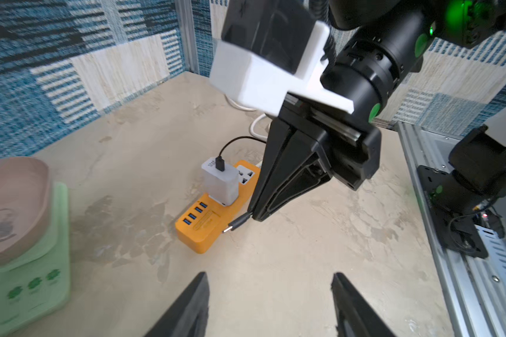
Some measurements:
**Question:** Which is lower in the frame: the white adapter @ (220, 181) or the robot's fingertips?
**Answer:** the robot's fingertips

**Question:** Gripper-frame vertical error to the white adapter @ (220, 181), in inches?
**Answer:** down: 1.8 inches

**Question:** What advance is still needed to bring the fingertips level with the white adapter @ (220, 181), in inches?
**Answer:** about 6.7 inches

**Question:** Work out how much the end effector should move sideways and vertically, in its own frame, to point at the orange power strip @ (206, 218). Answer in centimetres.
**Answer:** left: 9.2 centimetres, down: 9.2 centimetres

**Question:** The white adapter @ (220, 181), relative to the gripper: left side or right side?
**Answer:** left

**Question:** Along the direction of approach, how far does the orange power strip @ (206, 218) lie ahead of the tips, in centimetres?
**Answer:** about 15.6 centimetres

